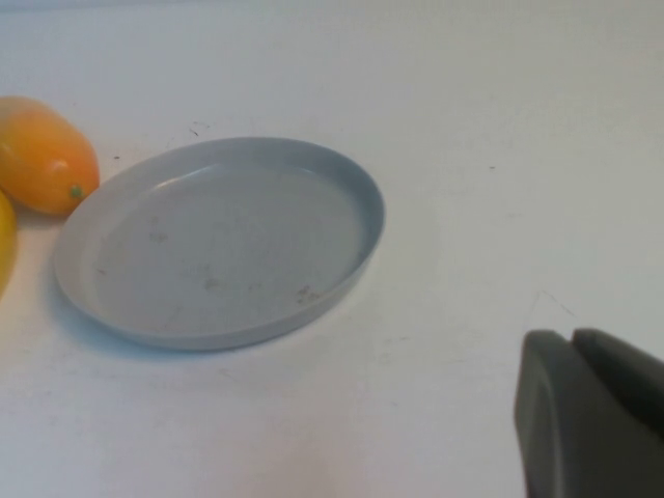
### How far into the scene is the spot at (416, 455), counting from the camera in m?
0.272

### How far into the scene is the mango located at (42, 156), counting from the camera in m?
0.401

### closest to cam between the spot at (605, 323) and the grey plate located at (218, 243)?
spot at (605, 323)

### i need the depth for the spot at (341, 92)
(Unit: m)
0.534

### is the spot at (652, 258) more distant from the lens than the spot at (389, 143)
no

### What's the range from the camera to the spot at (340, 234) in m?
0.385

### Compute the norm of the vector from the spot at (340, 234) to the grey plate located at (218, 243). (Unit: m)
0.076

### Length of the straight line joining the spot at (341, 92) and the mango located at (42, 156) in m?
0.245

